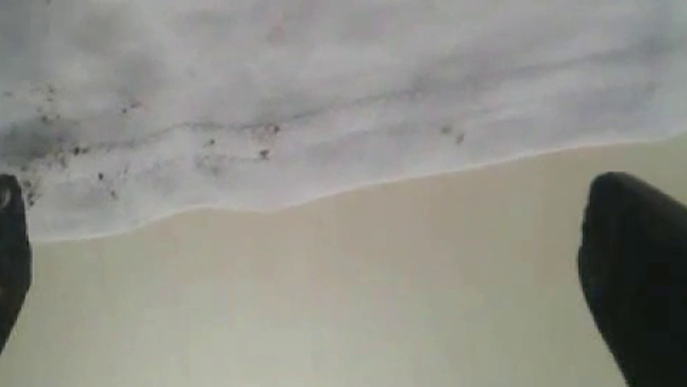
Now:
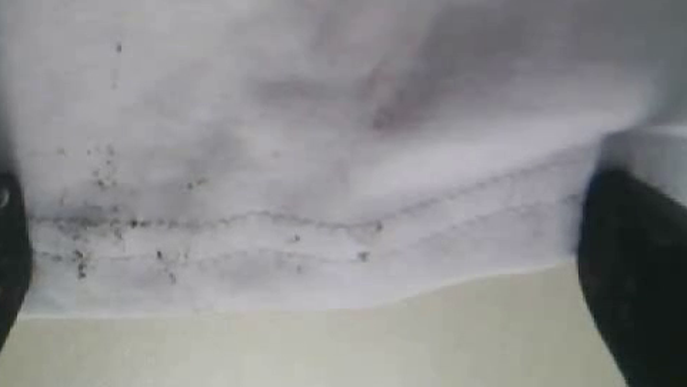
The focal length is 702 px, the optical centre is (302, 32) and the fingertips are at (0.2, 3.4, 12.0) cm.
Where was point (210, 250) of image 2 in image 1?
[145, 163]
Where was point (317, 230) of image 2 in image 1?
[228, 133]
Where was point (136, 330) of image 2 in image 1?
[81, 249]
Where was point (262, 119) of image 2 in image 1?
[175, 46]
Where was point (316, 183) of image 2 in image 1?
[224, 94]
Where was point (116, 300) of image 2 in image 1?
[62, 223]
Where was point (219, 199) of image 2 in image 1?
[149, 117]
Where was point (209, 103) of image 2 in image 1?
[130, 37]
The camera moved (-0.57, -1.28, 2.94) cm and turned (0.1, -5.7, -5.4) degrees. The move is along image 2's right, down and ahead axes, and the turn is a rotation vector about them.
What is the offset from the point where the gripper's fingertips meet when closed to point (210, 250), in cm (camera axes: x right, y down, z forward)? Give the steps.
Match in image 1: (145, 163)
Lens distortion: small
With the camera's turn undone = (145, 163) rotated by (-0.1, 5.7, 5.4) degrees = (205, 150)
Parallax in y = 150 - 250 = -100 px
Pixels from centre = 150 - 32 = 118 px
Depth = (focal length * move down - pixels from centre * move ahead) / parallax = (702 * (-1.28) - 118 * 2.94) / (-100) = (-898.56 - 346.92) / (-100) = -1245.48 / (-100) = 12.5 cm
Right of the camera = (x - centre x) * depth / focal length = (210 - 302) * 12.5 / 702 = -1.6 cm
Down from the camera = (y - centre y) * depth / focal length = (250 - 32) * 12.5 / 702 = 3.9 cm
From the fingertips = (right, down, depth) - fingertips = (-1.6, 3.9, 12.5) - (0.2, 3.4, 12.0) = (-1.8, 0.5, 0.5) cm
Between the fingers? yes
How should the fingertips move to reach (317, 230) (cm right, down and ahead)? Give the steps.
Match in image 1: (228, 133)
Lens distortion: small
With the camera's turn undone = (228, 133) rotated by (-0.1, 5.7, 5.4) degrees = (289, 130)
Parallax in y = 130 - 230 = -100 px
Pixels from centre = 130 - 32 = 98 px
Depth = (focal length * move down - pixels from centre * move ahead) / parallax = (702 * (-1.28) - 98 * 2.94) / (-100) = (-898.56 - 288.12) / (-100) = -1186.68 / (-100) = 11.9 cm
Right of the camera = (x - centre x) * depth / focal length = (317 - 302) * 11.9 / 702 = 0.3 cm
Down from the camera = (y - centre y) * depth / focal length = (230 - 32) * 11.9 / 702 = 3.4 cm
From the fingertips = (right, down, depth) - fingertips = (0.3, 3.4, 11.9) - (0.2, 3.4, 12.0) = (0.1, 0.0, -0.1) cm
Between the fingers? yes
